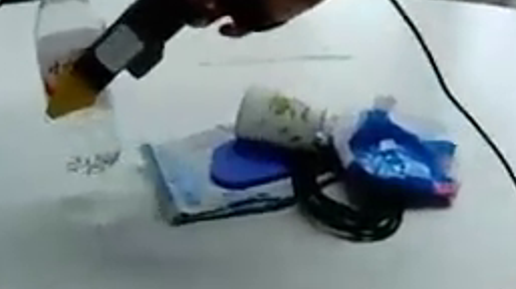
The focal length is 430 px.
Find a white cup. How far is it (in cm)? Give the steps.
Position in the image: (270, 117)
Endpoints: (240, 110), (328, 129)
Apparent size = sqrt((328 - 240)**2 + (129 - 110)**2) = 90 px
Physical size ~ 9.2 cm
Distance = focal length * physical size / apparent size = 430 * 9.2 / 90 = 44.0 cm
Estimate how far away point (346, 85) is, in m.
0.652
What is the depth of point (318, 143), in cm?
42.9
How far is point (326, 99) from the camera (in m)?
0.596
